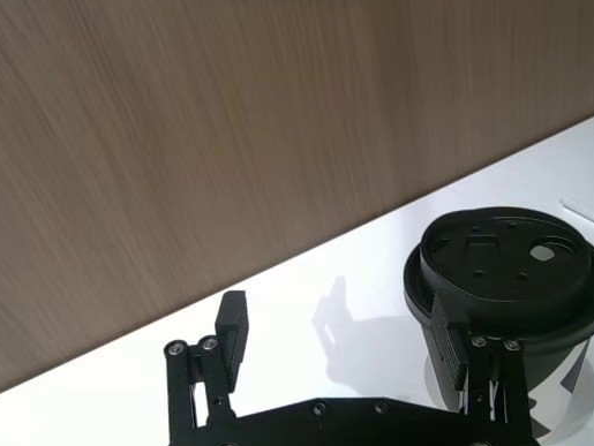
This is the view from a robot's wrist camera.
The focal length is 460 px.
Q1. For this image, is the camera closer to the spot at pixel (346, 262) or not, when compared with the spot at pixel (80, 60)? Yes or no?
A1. no

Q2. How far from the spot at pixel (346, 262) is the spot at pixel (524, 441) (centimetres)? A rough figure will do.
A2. 32 centimeters

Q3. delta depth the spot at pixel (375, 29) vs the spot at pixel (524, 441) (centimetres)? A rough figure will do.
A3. 24 centimeters

